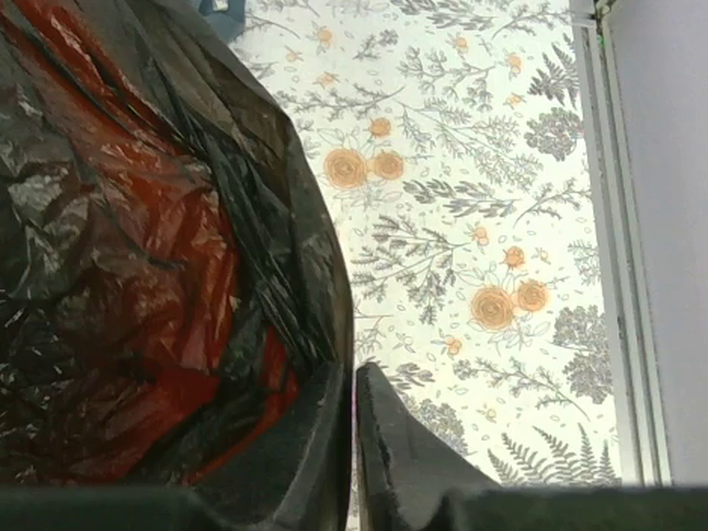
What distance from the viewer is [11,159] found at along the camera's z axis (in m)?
0.159

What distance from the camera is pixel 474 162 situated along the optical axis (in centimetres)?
62.6

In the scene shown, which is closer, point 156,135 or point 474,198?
point 156,135

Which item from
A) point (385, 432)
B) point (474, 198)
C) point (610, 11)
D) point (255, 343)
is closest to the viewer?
point (385, 432)

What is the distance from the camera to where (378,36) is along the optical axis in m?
0.648

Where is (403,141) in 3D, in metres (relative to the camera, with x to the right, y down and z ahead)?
(0.046, -0.116, 0.618)

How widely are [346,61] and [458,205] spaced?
6.90 inches

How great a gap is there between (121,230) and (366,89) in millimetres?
500

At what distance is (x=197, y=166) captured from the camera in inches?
6.17

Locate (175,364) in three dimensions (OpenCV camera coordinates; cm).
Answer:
(-4.3, 2.4, 15.7)

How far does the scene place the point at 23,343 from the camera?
0.650 ft

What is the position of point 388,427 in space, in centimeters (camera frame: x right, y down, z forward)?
(0.5, 2.5, 9.8)

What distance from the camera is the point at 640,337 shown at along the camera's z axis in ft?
2.014

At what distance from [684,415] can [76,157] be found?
0.604 metres

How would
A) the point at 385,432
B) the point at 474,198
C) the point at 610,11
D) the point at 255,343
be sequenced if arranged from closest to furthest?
the point at 385,432 < the point at 255,343 < the point at 474,198 < the point at 610,11

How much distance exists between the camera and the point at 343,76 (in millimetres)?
626

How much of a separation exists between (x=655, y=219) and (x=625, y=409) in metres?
0.199

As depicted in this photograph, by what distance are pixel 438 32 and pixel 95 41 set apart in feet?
1.820

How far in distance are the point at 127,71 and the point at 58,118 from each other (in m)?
0.020

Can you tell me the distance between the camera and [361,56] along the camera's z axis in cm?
63.7

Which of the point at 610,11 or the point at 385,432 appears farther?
the point at 610,11

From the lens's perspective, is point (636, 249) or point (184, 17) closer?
point (184, 17)

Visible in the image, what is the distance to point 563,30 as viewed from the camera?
0.697 m
